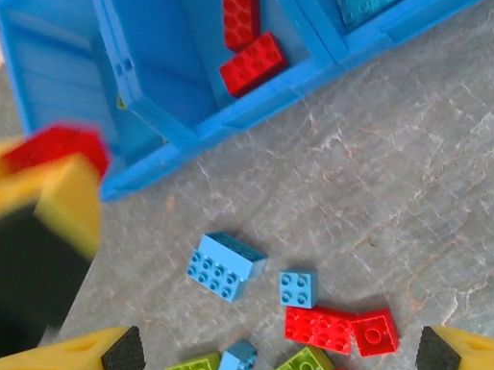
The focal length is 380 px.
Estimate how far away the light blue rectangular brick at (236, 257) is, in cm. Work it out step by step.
Physical span ~ 6.9 cm
Edge pixels: (201, 238), (261, 271)
Span in the image = sqrt((261 - 201)**2 + (271 - 238)**2) = 68 px
Depth = focal length * physical span / span in the image = 380 * 6.9 / 68 = 38.6 cm
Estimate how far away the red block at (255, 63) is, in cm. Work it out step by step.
Physical span ~ 6.5 cm
Edge pixels: (225, 84), (279, 48)
Span in the image = sqrt((279 - 225)**2 + (84 - 48)**2) = 65 px
Depth = focal length * physical span / span in the image = 380 * 6.5 / 65 = 38.0 cm
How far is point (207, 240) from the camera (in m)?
0.381
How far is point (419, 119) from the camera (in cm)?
31.7
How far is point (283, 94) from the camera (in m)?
0.320
